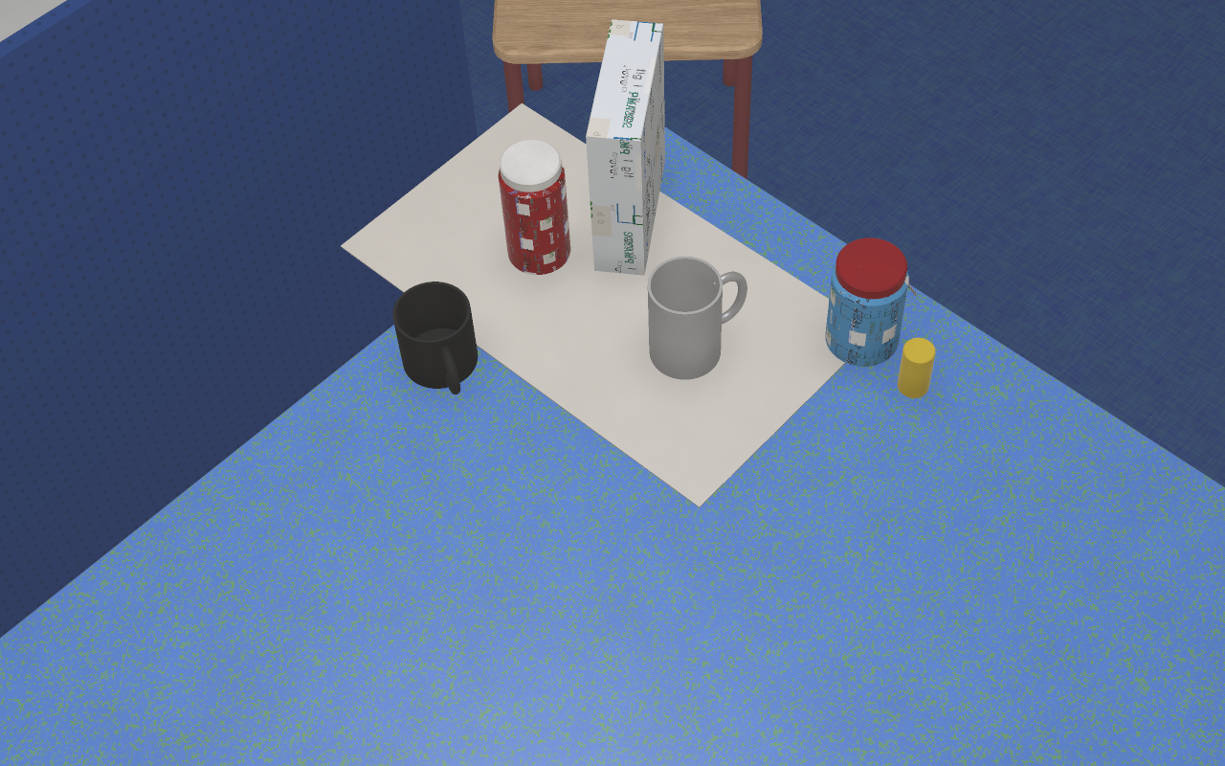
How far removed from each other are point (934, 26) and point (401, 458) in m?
2.065

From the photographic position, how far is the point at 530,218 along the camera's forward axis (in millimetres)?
1852

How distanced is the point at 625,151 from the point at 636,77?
9.1 cm

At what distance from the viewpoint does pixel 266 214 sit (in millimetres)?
2195

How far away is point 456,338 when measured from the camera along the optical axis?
1.794 m

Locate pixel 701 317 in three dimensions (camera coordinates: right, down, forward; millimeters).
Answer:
(89, -66, 1763)

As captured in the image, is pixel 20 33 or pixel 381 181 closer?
pixel 20 33

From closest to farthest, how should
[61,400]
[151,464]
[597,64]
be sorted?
[61,400] < [151,464] < [597,64]

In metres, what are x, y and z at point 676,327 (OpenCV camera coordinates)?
(0.064, -0.056, 1.774)

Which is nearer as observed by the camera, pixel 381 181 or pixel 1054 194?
pixel 381 181

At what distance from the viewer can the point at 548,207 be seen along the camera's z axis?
6.053ft

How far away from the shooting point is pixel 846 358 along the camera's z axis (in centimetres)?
183.5

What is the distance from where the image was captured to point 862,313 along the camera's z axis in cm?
176.8

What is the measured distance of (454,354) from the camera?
5.937 ft

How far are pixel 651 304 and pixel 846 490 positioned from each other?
0.889 feet

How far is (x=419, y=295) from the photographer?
183.8cm

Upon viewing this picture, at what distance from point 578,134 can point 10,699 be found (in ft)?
6.363
